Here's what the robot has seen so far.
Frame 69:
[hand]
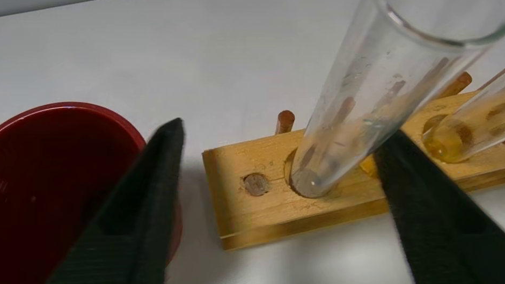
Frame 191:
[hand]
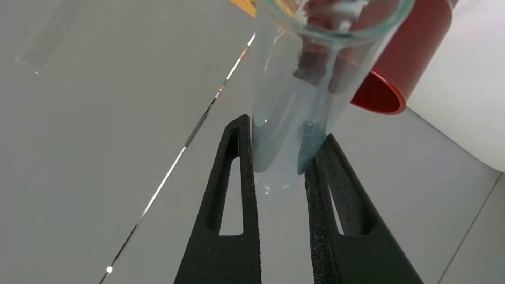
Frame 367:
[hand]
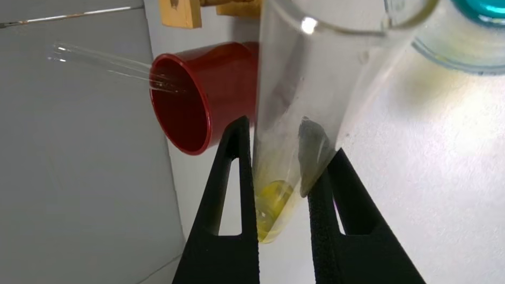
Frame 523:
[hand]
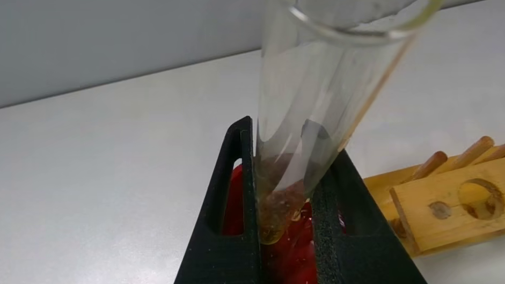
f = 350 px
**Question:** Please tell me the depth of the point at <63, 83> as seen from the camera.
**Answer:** Roughly 32.3cm from the viewpoint.

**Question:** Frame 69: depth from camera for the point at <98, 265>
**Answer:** 6.8cm, roughly.

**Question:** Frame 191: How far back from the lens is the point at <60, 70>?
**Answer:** 37.1cm.

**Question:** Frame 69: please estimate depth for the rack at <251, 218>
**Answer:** 13.1cm.

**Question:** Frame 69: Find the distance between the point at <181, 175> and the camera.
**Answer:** I'd say 22.7cm.

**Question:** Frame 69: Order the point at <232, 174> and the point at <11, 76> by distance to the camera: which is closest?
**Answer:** The point at <232, 174> is the nearer one.

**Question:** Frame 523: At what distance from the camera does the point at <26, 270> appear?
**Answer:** Close to 26.4cm.

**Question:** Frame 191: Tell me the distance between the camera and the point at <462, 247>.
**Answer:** That's 50.7cm.

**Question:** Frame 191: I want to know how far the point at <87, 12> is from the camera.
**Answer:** It's 37.1cm away.

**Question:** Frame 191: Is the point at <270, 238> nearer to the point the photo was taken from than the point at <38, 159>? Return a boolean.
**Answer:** False

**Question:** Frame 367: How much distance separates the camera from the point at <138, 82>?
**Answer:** Estimated at 44.9cm.

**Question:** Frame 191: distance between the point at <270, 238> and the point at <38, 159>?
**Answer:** Roughly 28.5cm.

